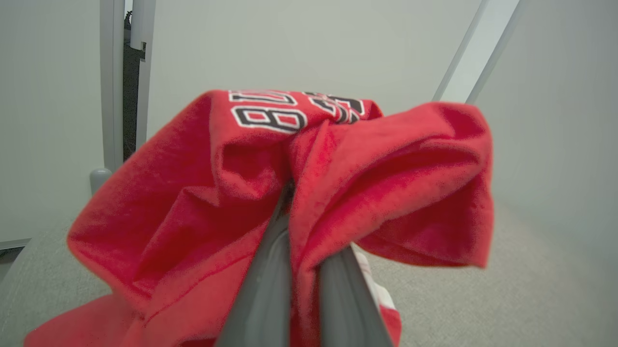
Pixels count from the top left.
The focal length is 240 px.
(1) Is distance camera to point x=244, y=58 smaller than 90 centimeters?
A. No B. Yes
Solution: B.
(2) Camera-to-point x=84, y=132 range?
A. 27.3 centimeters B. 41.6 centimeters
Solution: B.
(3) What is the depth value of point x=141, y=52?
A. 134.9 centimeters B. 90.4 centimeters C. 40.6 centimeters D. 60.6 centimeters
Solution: C.
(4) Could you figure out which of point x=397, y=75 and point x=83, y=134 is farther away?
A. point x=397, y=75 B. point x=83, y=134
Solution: A.
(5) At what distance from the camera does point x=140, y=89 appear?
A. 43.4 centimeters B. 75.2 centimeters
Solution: A.
